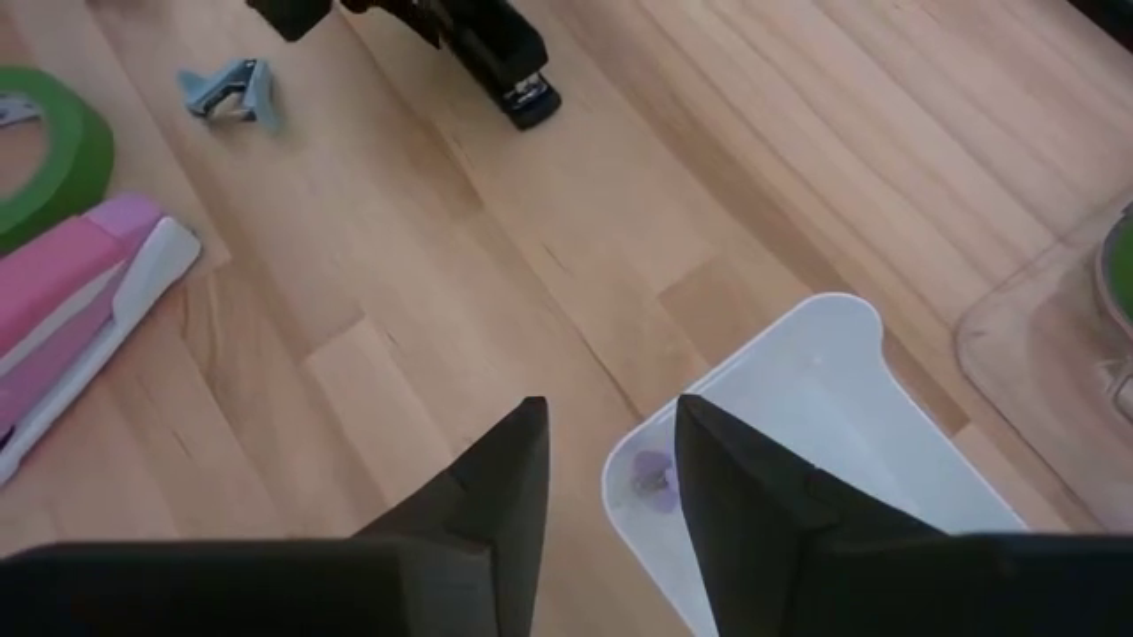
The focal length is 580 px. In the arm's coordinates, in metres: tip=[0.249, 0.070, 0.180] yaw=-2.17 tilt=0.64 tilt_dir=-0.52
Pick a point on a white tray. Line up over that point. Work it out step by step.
White tray: at (804, 383)
Where the gripper would land: (607, 453)
Gap right in the image ≈ 0.106 m
Gap up in the image ≈ 0.041 m
Image right, in the arm's axes = (cos(yaw), sin(yaw)) = (cos(-2.17), sin(-2.17)) = (-0.564, -0.826)
Image up, in the arm's axes = (-sin(yaw), cos(yaw)) = (0.826, -0.564)
Move = gap right × image right + gap up × image up = 0.106 × (-0.564, -0.826) + 0.041 × (0.826, -0.564) = (-0.026, -0.111) m
New position = tip + move = (0.249, 0.070) + (-0.026, -0.111) = (0.223, -0.041) m
Distance to move = √((-0.026)² + (-0.111)²) = 0.114 m
Lined up before the move (within 0.02 m)? 0.114 ≥ 0.02, so no
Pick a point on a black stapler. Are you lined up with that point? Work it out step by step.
Black stapler: at (482, 27)
Where the gripper would land: (607, 453)
Gap right in the image ≈ -0.064 m
Gap up in the image ≈ 0.234 m
Image right, in the arm's axes = (cos(yaw), sin(yaw)) = (cos(-2.17), sin(-2.17)) = (-0.564, -0.826)
Image up, in the arm's axes = (-sin(yaw), cos(yaw)) = (0.826, -0.564)
Move = gap right × image right + gap up × image up = -0.064 × (-0.564, -0.826) + 0.234 × (0.826, -0.564) = (0.229, -0.079) m
New position = tip + move = (0.249, 0.070) + (0.229, -0.079) = (0.478, -0.009) m
Distance to move = √(0.229² + (-0.079)²) = 0.242 m
Lined up (within 0.02 m)? 0.242 ≥ 0.02, so no
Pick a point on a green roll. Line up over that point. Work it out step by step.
Green roll: at (61, 193)
Where the gripper would land: (607, 453)
Gap right in the image ≈ -0.311 m
Gap up in the image ≈ 0.150 m
Image right, in the arm's axes = (cos(yaw), sin(yaw)) = (cos(-2.17), sin(-2.17)) = (-0.564, -0.826)
Image up, in the arm's axes = (-sin(yaw), cos(yaw)) = (0.826, -0.564)
Move = gap right × image right + gap up × image up = -0.311 × (-0.564, -0.826) + 0.150 × (0.826, -0.564) = (0.299, 0.172) m
New position = tip + move = (0.249, 0.070) + (0.299, 0.172) = (0.548, 0.242) m
Distance to move = √(0.299² + 0.172²) = 0.345 m
Lined up before the move (within 0.02 m)? 0.345 ≥ 0.02, so no
